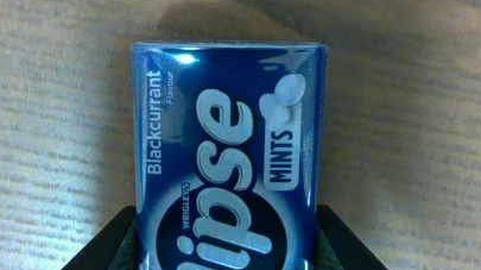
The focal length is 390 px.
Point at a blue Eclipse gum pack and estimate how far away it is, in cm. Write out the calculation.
Pixel: (230, 96)
Edges: (135, 174), (316, 174)
Span in the image = 316 - 135 = 181 px
Real span ≈ 3.5 cm
Depth = focal length * real span / span in the image = 390 * 3.5 / 181 = 7.5 cm
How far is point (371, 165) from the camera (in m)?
0.099
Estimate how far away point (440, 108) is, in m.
0.097
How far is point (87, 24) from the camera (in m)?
0.097
